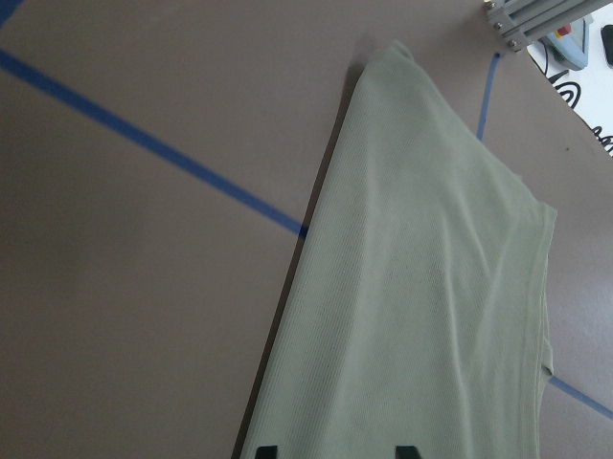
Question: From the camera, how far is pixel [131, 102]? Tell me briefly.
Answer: Around 27.3 cm.

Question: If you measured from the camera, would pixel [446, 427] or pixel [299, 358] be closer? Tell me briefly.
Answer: That would be pixel [299, 358].

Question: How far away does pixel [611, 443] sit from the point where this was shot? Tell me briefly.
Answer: Roughly 56.8 cm from the viewpoint.

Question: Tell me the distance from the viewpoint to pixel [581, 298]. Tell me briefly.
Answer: Approximately 57.8 cm.

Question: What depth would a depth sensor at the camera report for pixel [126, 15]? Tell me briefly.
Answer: Pixel [126, 15] sits about 28.1 cm away.

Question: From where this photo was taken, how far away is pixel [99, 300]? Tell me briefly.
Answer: 24.4 cm or so.

